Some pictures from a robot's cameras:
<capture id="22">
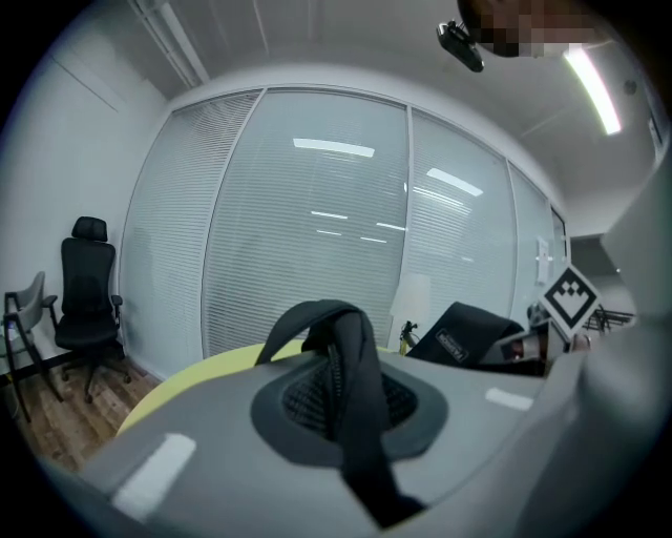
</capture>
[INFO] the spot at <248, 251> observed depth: 757 mm
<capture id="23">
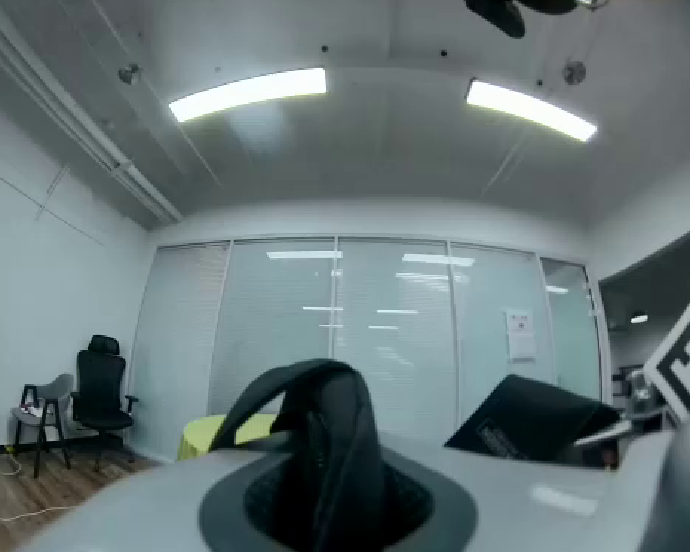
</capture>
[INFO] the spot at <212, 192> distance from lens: 2607 mm
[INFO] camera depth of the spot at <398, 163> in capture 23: 2728 mm
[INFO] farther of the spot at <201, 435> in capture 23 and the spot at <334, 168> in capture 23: the spot at <334, 168> in capture 23
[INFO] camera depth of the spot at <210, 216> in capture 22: 738 mm
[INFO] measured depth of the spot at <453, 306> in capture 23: 1973 mm
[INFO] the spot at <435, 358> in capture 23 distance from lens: 1777 mm
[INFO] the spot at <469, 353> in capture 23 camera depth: 1788 mm
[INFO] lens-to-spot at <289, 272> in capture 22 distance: 771 mm
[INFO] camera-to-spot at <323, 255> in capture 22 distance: 784 mm
